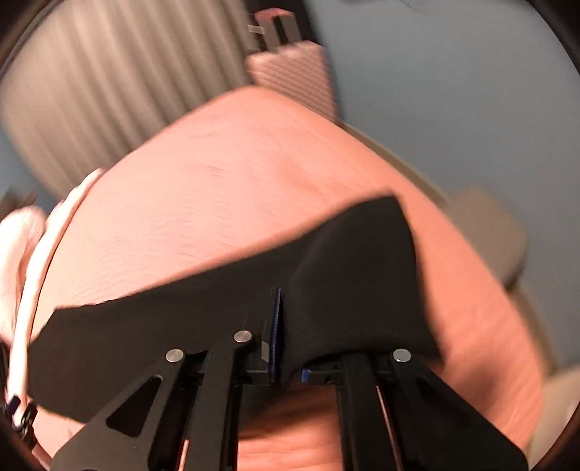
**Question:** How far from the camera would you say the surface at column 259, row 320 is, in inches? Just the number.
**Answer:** 3.6

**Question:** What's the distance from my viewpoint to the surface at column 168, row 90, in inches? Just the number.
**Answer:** 45.3

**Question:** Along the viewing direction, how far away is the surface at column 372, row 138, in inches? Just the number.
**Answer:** 44.2

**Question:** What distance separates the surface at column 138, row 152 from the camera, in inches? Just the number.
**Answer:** 35.0

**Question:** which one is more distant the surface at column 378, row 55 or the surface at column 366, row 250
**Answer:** surface at column 378, row 55

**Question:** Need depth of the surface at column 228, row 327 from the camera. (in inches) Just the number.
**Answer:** 7.5

